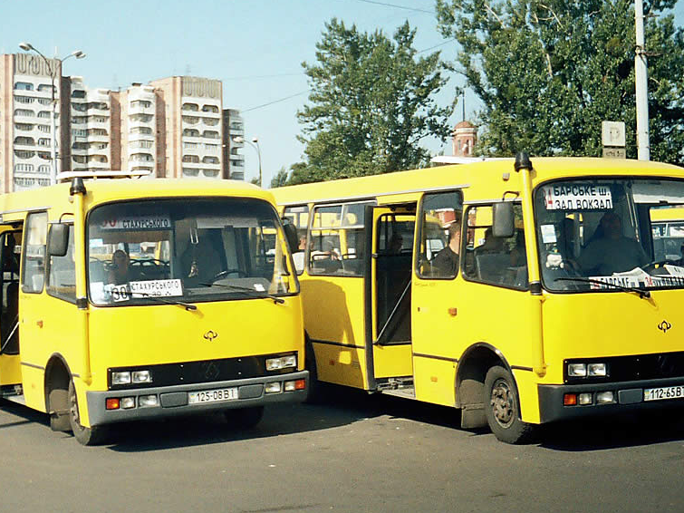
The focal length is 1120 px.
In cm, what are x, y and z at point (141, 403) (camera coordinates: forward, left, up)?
(1042, 186, -137)

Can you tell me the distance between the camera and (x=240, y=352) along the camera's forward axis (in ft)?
35.6

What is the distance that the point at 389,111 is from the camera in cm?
6447

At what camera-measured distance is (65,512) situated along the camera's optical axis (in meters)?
8.10

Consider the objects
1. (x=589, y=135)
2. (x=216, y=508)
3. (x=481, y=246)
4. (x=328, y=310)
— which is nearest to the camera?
(x=216, y=508)

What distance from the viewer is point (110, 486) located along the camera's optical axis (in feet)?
29.8

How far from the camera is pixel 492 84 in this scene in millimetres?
50460

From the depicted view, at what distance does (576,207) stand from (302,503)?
3696 millimetres

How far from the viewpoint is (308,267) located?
1382 centimetres

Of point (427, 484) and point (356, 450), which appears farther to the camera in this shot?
point (356, 450)

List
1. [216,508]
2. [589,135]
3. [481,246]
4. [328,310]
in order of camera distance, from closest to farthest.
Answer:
[216,508], [481,246], [328,310], [589,135]

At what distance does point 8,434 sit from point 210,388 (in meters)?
2.98

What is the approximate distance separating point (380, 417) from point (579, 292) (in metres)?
3.87

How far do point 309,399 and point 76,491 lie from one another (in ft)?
19.2

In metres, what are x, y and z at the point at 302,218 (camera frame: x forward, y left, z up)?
(14.38, 0.51, 0.48)

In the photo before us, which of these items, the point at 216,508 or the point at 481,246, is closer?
the point at 216,508

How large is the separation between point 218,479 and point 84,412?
6.58 ft

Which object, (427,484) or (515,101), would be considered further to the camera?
(515,101)

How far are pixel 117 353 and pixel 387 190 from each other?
3.76m

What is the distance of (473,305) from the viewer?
34.8 feet

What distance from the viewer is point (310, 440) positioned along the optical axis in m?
11.2

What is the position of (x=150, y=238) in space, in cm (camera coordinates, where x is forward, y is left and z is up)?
(1075, 183, 17)

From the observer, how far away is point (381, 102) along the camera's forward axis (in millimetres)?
63957
